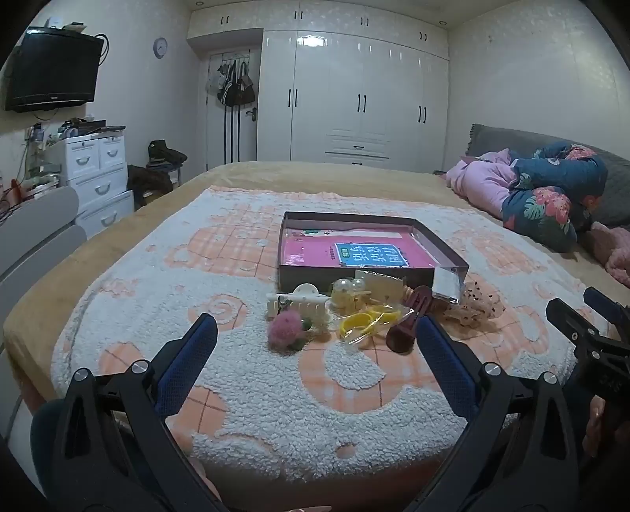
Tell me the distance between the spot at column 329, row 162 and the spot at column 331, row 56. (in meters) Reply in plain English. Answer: 1.33m or so.
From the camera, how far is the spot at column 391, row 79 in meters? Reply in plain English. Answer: The spot at column 391, row 79 sits about 2.28m away.
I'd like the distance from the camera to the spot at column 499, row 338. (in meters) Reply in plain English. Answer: Depth: 0.23m.
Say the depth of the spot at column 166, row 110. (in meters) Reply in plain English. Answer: Depth: 1.99m.
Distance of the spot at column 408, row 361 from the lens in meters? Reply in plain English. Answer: 0.21m, roughly.
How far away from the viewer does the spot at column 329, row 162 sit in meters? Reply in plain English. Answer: Around 2.73m.
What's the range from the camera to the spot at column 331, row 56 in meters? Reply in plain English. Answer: Roughly 2.15m from the viewpoint.
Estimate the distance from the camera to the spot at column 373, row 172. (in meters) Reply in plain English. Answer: Approximately 1.52m.
